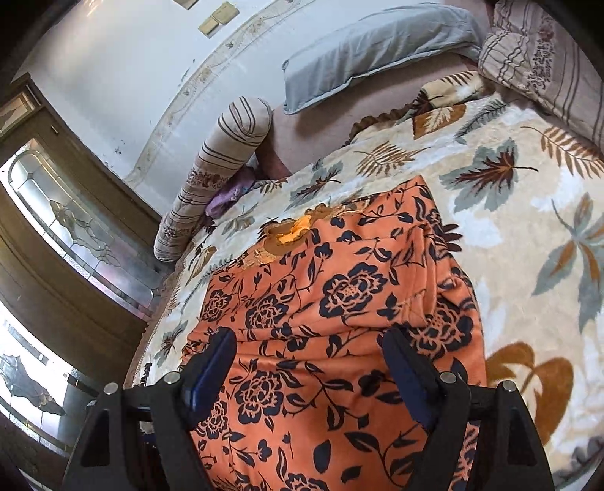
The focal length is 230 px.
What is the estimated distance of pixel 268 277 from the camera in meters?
0.366

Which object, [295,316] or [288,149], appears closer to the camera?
[295,316]

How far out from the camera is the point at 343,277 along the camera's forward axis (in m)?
0.263

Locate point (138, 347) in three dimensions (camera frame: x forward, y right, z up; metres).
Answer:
(0.630, -0.595, -0.349)

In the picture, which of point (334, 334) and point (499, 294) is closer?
point (499, 294)

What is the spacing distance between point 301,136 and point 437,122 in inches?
14.65

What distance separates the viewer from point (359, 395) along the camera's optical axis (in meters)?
0.167

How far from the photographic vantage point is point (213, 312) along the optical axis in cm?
41.6

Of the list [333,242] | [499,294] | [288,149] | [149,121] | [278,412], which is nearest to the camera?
[499,294]

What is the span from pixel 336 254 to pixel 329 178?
0.285 metres

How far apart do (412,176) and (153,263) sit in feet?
4.314

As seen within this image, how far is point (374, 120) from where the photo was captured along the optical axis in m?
0.499

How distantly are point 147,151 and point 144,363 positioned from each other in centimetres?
109.7

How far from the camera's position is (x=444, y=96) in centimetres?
38.6

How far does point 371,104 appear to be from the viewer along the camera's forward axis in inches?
19.59

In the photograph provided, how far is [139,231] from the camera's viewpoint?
1.111 meters

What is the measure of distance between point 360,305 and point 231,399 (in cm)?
20.2

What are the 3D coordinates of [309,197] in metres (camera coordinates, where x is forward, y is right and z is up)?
(0.503, 0.017, 0.105)

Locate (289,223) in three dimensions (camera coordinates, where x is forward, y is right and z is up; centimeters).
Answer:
(46.5, -2.4, 4.3)

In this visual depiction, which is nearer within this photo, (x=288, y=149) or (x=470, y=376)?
(x=470, y=376)

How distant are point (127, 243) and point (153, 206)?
0.942ft

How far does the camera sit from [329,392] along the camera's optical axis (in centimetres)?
18.3

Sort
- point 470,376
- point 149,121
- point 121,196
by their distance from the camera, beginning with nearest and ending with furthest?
1. point 470,376
2. point 149,121
3. point 121,196
